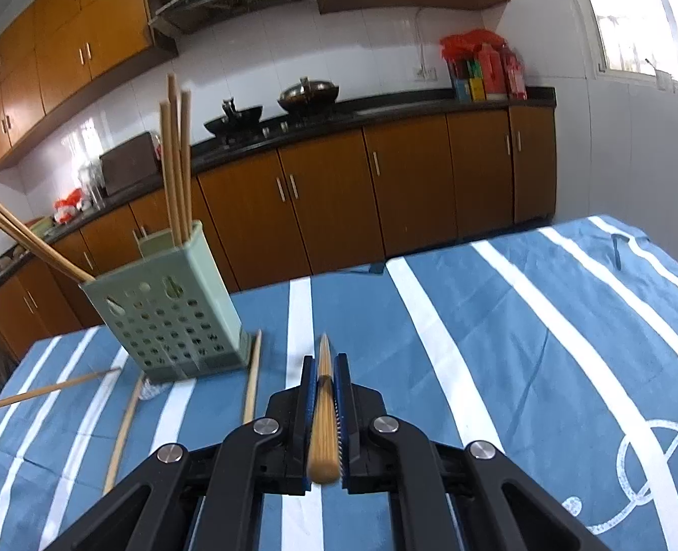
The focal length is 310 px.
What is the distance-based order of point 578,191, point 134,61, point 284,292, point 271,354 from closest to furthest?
point 271,354 → point 284,292 → point 134,61 → point 578,191

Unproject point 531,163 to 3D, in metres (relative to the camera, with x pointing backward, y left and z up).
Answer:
(-1.376, -1.047, 0.612)

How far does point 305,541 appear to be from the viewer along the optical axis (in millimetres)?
139

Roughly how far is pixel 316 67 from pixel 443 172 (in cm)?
95.2

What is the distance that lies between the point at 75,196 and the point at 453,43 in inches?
102.41

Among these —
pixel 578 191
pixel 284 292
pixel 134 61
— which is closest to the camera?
pixel 284 292

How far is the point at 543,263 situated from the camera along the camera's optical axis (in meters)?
0.337

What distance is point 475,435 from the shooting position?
0.181 metres

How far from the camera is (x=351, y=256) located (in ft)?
4.930

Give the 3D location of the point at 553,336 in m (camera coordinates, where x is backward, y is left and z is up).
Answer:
(-0.237, -0.201, -0.054)

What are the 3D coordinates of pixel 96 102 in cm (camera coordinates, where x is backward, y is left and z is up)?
(-130.6, 153.7, 114.2)

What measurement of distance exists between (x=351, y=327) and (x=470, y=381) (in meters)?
0.133

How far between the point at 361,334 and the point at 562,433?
0.206m

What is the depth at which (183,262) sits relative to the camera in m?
0.223

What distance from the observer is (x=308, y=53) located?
1459mm

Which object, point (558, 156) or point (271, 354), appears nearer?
point (271, 354)

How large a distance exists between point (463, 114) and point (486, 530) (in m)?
1.538

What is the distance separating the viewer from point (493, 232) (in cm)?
157.2

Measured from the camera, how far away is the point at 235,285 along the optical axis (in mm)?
1482

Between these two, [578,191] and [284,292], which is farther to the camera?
[578,191]

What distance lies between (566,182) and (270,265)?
1.698 meters

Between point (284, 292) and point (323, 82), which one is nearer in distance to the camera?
point (284, 292)

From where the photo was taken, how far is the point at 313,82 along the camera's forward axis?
1.269 m
